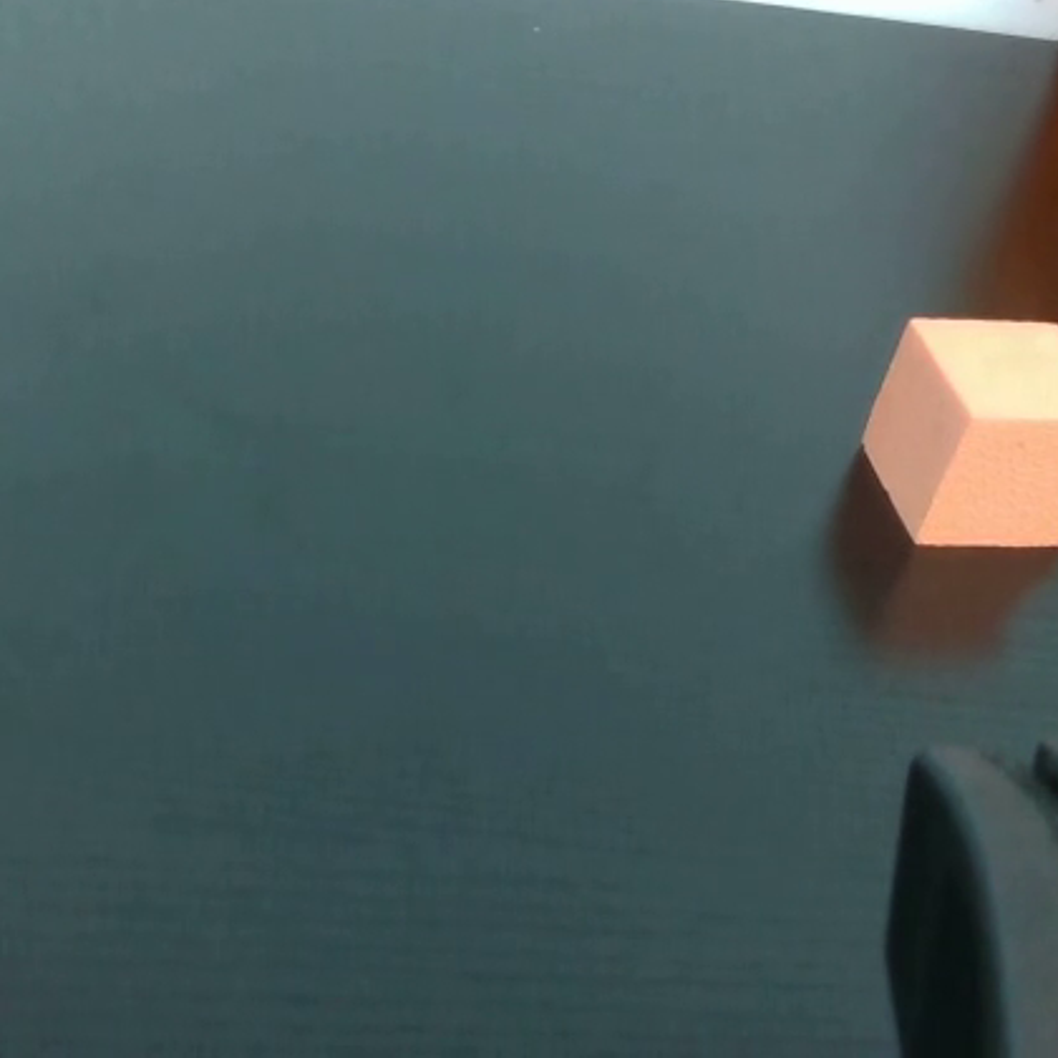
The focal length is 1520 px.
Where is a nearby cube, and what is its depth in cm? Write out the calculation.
Pixel: (991, 437)
Opposite edges: (995, 321), (995, 547)
Size in the image = 547 - 321 = 226 px
Actual size ≈ 5.1 cm
Distance from the camera = focal length · actual size / size in the image = 1520 · 5.1 / 226 = 34.3 cm
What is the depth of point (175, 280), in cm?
38.1
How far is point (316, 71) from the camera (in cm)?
47.9
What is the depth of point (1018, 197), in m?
0.475
